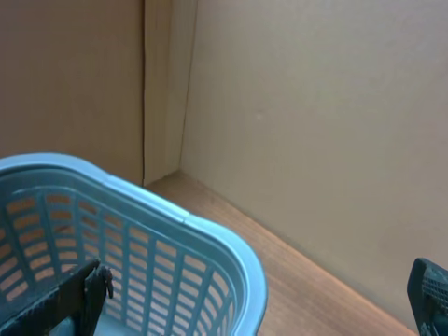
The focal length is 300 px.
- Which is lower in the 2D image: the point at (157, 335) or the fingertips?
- The point at (157, 335).
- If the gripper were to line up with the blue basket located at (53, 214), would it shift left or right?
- Left.
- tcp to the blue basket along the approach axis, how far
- Approximately 22.5 cm.
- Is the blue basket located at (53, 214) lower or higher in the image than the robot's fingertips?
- Higher.
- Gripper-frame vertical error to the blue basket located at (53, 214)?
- Down by 13.3 cm.
